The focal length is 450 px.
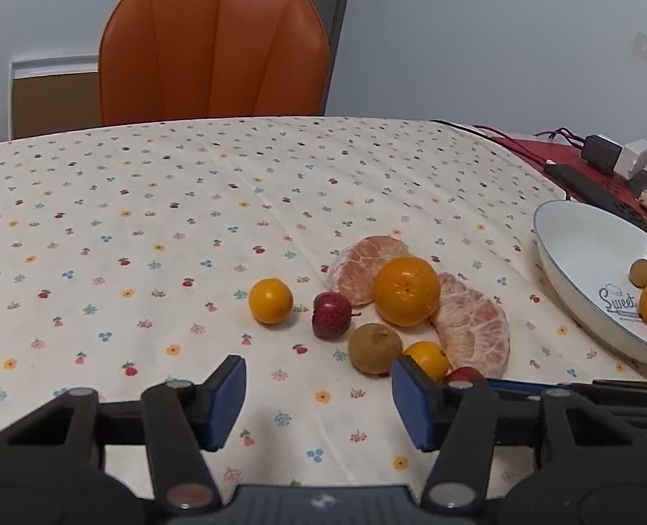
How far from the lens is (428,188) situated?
41.6cm

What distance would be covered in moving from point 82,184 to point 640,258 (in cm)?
50.5

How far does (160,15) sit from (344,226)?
72.2 cm

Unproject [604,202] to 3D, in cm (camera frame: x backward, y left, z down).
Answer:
(-48.9, -35.9, -7.7)

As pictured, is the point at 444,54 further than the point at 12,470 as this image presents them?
Yes

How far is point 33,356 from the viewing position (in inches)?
7.38

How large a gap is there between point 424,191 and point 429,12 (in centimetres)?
119.8

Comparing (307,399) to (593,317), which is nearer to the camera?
(307,399)

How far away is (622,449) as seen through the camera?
0.060m

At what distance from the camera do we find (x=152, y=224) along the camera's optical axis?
0.964 ft

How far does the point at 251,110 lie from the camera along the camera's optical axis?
924mm

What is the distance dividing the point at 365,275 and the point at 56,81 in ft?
5.166

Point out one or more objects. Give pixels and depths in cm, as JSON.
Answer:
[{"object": "small brown fruit", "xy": [641, 273], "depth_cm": 33.1}, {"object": "orange chair", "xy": [214, 47], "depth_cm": 85.7}, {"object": "white plate", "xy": [574, 254], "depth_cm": 35.0}]

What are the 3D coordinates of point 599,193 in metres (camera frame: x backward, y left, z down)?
(-0.511, -0.369, -0.091)

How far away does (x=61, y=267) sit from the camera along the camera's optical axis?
0.793 ft

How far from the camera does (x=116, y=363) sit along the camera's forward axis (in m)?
0.198

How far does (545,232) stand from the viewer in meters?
0.331

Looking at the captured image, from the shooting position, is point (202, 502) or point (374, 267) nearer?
point (202, 502)
